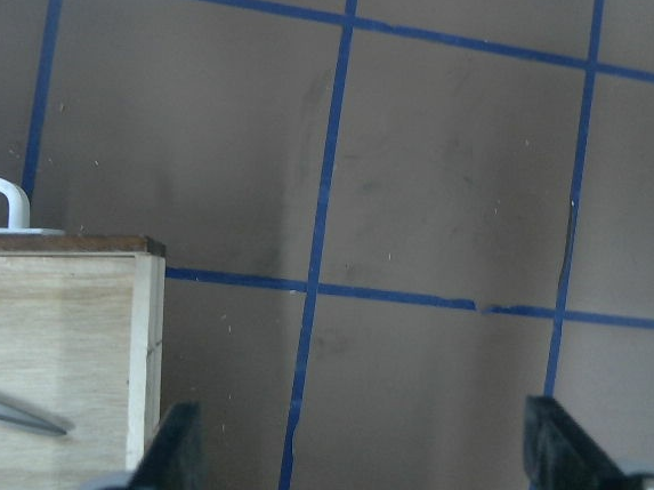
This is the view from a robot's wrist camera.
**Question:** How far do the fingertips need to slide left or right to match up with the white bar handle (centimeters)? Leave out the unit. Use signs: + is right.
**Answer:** -19.2

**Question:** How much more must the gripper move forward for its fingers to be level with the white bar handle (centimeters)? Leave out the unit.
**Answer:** 15.8

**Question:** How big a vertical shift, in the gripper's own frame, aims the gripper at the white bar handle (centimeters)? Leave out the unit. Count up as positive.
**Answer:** 4.8

